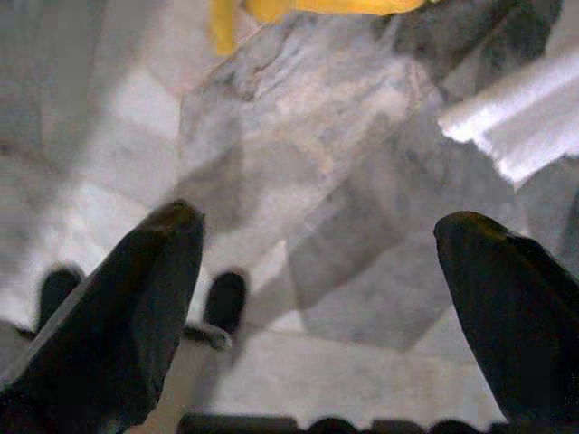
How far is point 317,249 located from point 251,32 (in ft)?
1.328

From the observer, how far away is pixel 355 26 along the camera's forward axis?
66.5 centimetres

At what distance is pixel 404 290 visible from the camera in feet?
2.113

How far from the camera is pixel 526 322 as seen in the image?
0.222 ft

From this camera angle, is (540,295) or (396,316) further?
(396,316)

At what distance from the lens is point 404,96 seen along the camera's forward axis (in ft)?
2.177

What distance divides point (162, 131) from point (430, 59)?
50.3cm

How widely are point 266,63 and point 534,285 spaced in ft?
2.140

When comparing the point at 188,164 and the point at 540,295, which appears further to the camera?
the point at 188,164

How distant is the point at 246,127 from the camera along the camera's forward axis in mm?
642

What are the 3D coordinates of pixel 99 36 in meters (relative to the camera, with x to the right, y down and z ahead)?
(-0.334, -0.311, 0.637)

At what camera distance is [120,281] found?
0.064m

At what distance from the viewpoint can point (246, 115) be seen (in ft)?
2.110

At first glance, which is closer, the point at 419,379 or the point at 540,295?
the point at 540,295

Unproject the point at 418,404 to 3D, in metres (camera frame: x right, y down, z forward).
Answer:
(0.226, 0.334, 0.637)

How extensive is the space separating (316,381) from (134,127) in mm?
540

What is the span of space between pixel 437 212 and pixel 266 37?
438 mm

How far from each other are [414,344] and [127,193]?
566mm

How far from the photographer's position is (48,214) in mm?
618

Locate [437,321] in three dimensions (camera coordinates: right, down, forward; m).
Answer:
(0.262, 0.191, 0.646)

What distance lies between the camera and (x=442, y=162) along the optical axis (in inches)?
25.99
